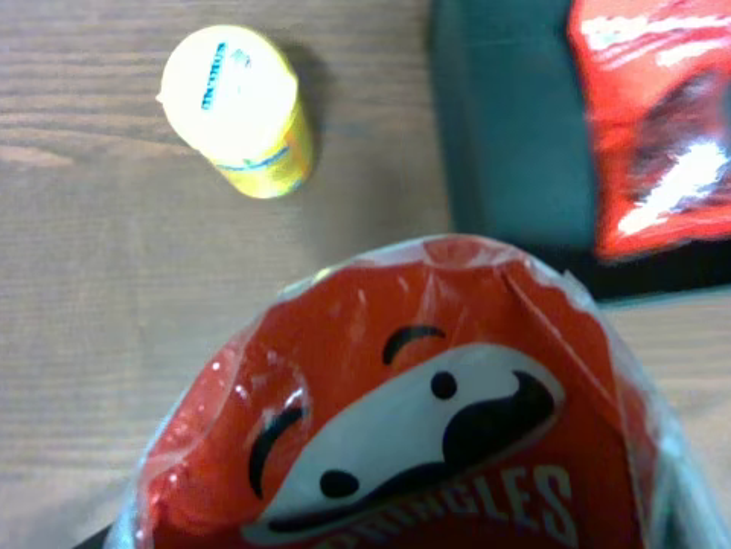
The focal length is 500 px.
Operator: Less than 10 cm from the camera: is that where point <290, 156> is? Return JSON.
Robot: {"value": false}
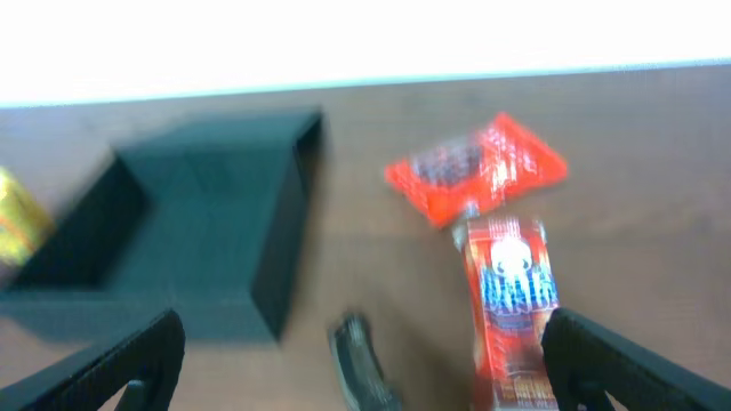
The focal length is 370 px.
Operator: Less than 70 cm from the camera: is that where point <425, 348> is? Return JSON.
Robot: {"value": true}
